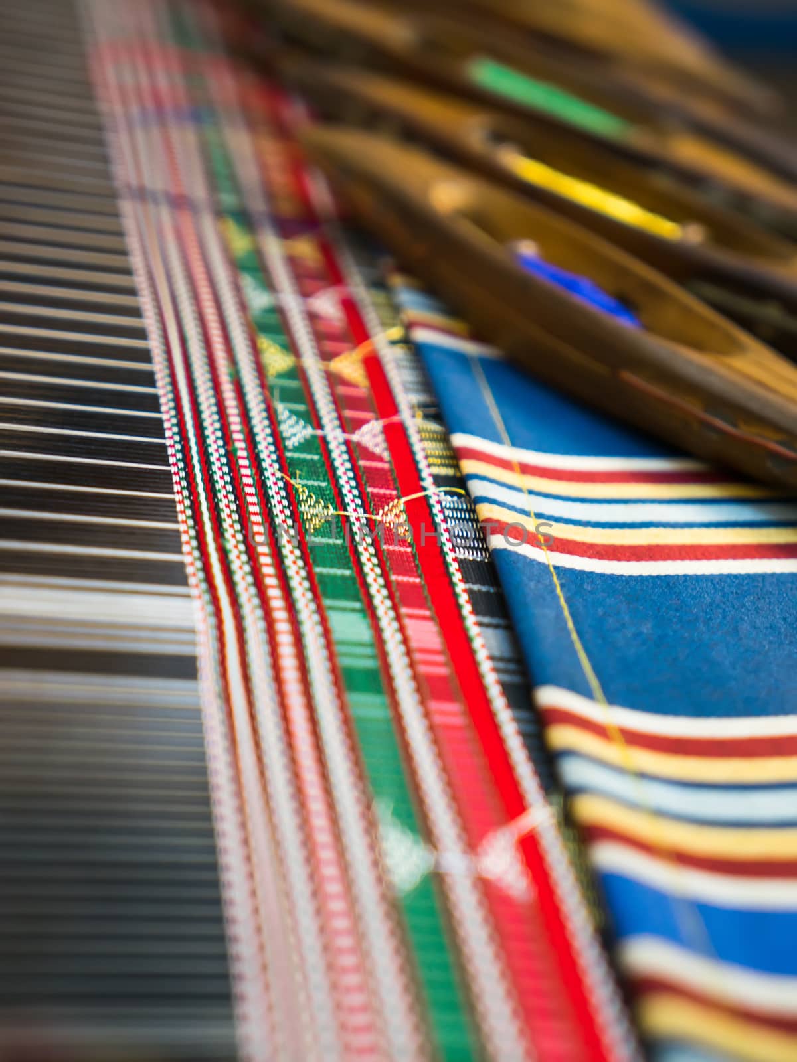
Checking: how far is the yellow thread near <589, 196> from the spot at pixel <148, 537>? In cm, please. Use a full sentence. Going straight from the yellow thread near <589, 196> to the spot at pixel <148, 537> covers 22.4 centimeters.
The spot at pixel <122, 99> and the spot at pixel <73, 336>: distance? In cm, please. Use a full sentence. In the real scene, the spot at pixel <122, 99> and the spot at pixel <73, 336> are separated by 17.8 centimeters, point to point.
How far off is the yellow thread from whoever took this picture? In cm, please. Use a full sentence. The z-distance from the camera to the yellow thread is 48.6 centimeters.
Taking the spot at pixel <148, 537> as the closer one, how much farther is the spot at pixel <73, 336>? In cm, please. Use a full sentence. The front-to-back separation from the spot at pixel <148, 537> back to the spot at pixel <73, 336> is 6.0 centimeters.
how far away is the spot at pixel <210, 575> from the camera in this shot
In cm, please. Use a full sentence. Judging by eye, the spot at pixel <210, 575> is 36.1 centimeters from the camera.
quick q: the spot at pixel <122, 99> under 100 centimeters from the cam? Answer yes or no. yes
